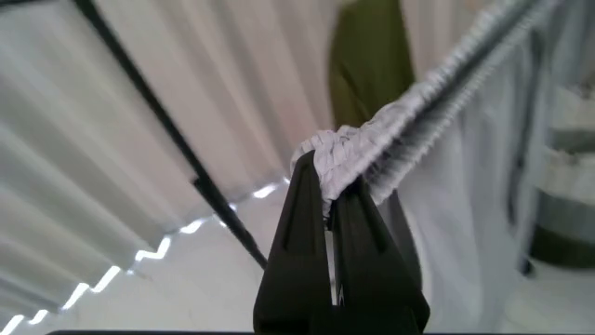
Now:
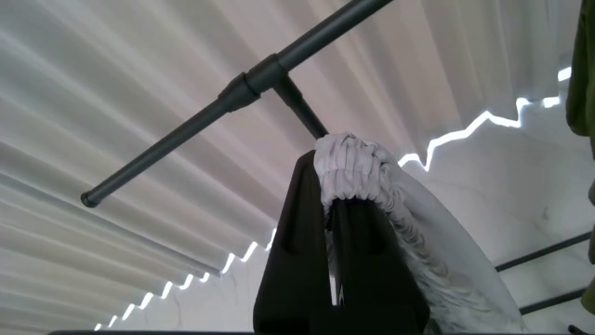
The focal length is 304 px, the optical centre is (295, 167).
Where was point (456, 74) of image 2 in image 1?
[318, 108]
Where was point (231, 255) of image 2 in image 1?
[81, 286]
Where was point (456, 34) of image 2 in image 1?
[316, 72]
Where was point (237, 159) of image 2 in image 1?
[98, 162]
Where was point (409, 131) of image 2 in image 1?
[280, 155]
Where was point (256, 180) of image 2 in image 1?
[119, 190]
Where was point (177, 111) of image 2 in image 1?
[26, 93]
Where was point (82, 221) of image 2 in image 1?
out of view
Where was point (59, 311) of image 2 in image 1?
out of view
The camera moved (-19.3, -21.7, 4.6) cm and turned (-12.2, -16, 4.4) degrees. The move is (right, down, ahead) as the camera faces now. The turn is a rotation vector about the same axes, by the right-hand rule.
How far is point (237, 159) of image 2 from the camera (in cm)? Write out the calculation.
Same point in image 1: (98, 162)
Lens distortion: small
Corrected for the turn = (98, 162) rotated by (12.2, 16, -4.4) degrees = (198, 111)
Disparity in y = 111 - 159 = -48 px
Pixels from centre = 111 - 167 = -56 px
Depth = (focal length * move down - pixels from centre * move ahead) / disparity = (304 * (-21.7) - (-56) * 4.6) / (-48) = (-6596.8 - (-257.6)) / (-48) = -6339.2 / (-48) = 132.1 cm
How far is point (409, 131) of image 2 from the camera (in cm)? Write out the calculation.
Same point in image 1: (280, 155)
Lens distortion: small
Corrected for the turn = (280, 155) rotated by (12.2, 16, -4.4) degrees = (364, 85)
Disparity in y = 85 - 131 = -46 px
Pixels from centre = 85 - 167 = -82 px
Depth = (focal length * move down - pixels from centre * move ahead) / disparity = (304 * (-21.7) - (-82) * 4.6) / (-46) = (-6596.8 - (-377.2)) / (-46) = -6219.6 / (-46) = 135.2 cm
